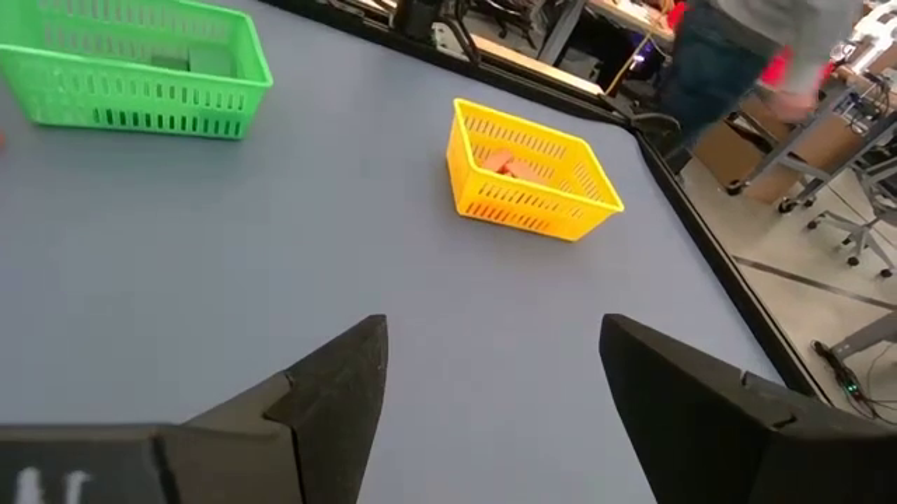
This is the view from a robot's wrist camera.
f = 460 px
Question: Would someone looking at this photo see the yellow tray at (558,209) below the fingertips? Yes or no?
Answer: no

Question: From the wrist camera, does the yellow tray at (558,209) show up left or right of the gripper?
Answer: right

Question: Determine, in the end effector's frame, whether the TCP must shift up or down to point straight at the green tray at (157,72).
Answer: up

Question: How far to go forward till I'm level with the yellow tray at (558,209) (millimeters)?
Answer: ~279 mm

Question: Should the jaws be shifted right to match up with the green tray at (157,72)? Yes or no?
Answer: no

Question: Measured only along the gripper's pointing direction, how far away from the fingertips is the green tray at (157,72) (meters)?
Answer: ~0.203 m

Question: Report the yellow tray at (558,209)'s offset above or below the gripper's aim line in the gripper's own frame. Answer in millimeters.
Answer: 43 mm down

